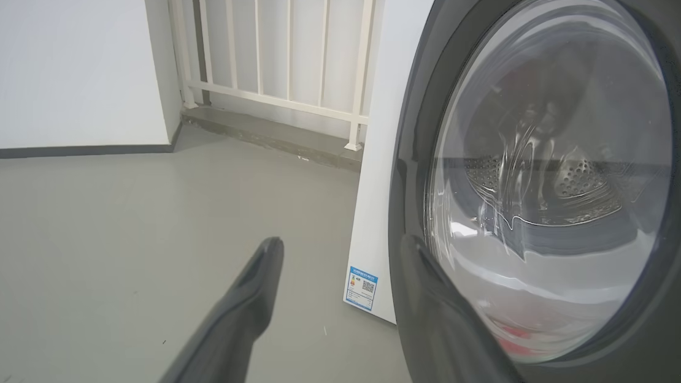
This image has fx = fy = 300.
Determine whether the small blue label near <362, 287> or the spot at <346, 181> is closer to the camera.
the small blue label near <362, 287>
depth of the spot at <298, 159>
approx. 146.1 cm
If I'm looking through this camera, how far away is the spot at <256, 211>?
approx. 103.0 cm
